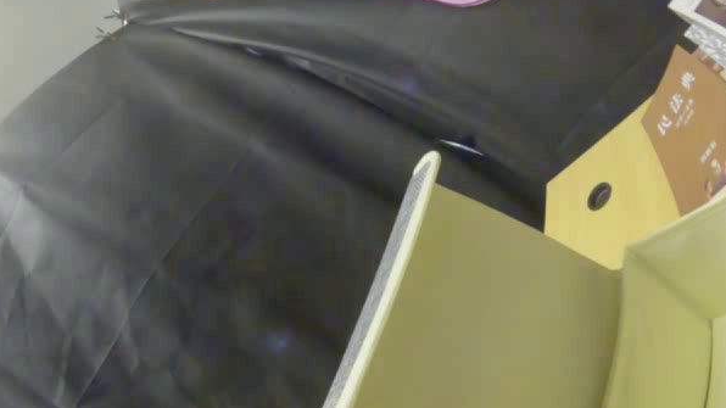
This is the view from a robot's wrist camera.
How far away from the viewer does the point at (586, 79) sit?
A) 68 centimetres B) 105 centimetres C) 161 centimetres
A

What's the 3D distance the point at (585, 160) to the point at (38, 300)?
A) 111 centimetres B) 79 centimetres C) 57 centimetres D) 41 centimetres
A

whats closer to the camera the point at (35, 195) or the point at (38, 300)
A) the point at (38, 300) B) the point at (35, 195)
A

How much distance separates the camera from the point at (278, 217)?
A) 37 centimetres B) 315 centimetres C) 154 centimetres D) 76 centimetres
D

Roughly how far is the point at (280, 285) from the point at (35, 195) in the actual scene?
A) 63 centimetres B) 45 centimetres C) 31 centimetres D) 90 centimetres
A

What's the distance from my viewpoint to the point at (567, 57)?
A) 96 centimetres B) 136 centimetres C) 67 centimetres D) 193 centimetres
C

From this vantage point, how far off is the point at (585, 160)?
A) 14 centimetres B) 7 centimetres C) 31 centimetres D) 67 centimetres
D

